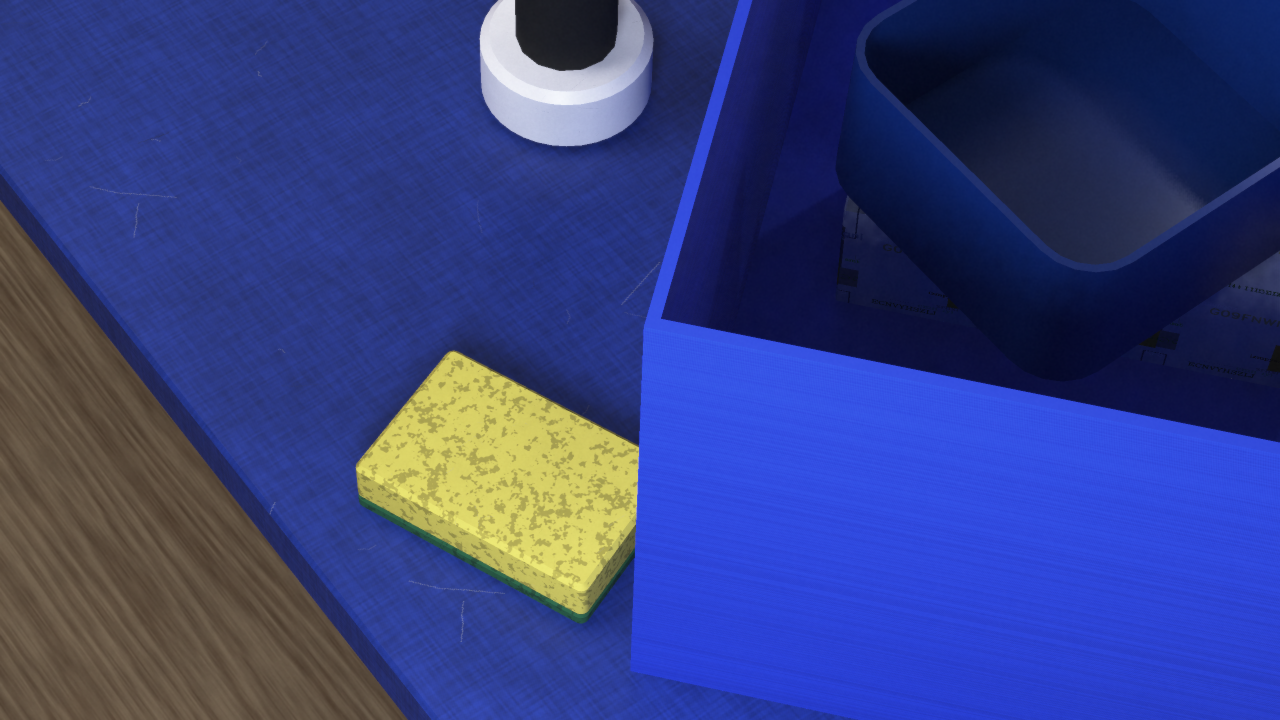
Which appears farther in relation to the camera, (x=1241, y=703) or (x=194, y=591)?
(x=194, y=591)

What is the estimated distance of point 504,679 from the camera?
1145 millimetres

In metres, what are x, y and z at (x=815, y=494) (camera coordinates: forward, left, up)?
(1.024, -0.060, -0.046)

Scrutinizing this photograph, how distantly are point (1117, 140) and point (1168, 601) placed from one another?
0.787ft

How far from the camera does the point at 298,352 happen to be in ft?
4.05

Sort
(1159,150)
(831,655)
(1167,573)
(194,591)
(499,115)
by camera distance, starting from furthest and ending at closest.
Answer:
(194,591)
(499,115)
(1159,150)
(831,655)
(1167,573)

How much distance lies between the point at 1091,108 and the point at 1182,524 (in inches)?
10.44

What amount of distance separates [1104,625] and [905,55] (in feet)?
0.82

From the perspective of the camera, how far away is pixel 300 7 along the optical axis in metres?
1.35

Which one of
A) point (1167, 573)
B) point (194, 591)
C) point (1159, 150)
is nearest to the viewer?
point (1167, 573)

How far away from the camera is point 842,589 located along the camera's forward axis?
1.07 metres

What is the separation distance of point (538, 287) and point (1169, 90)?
0.890ft

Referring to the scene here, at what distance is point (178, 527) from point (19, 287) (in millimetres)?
272

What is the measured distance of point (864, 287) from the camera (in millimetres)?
1237

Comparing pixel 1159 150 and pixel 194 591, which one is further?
pixel 194 591

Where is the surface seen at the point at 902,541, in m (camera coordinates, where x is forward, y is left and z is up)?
(1.035, -0.090, -0.063)

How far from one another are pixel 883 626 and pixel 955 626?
0.089 ft

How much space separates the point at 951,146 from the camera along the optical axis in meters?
1.19

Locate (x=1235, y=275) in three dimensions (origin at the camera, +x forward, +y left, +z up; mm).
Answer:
(1160, -230, 33)

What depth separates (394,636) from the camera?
115.5 centimetres

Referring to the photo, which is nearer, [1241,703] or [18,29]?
[1241,703]

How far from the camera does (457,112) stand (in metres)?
1.31

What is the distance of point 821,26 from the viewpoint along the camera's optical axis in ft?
4.40
